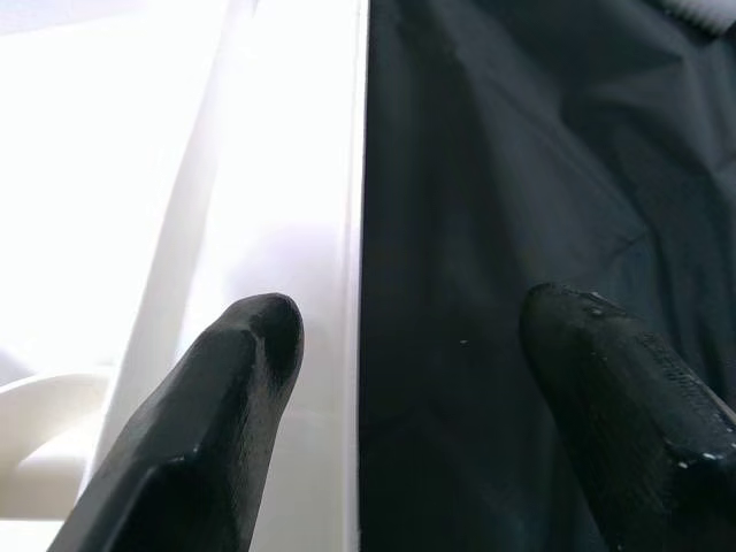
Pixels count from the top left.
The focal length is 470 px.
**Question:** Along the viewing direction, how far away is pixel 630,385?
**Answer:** Approximately 0.063 metres.

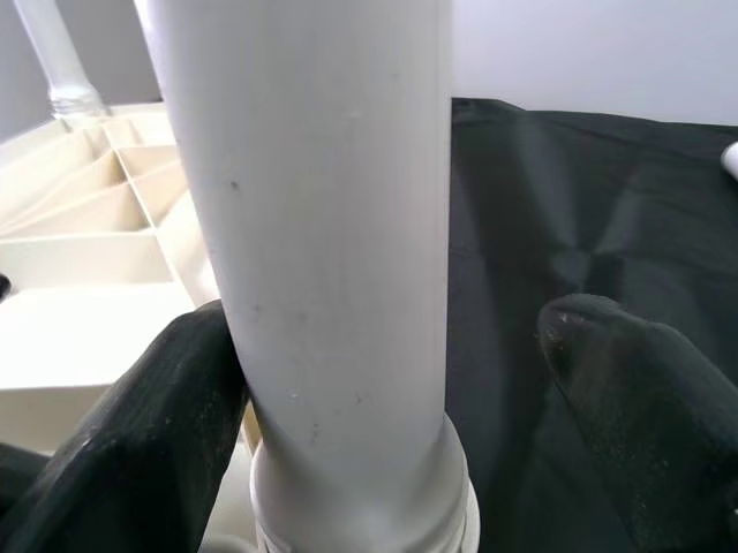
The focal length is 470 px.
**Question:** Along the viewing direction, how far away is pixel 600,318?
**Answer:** Approximately 0.081 metres.

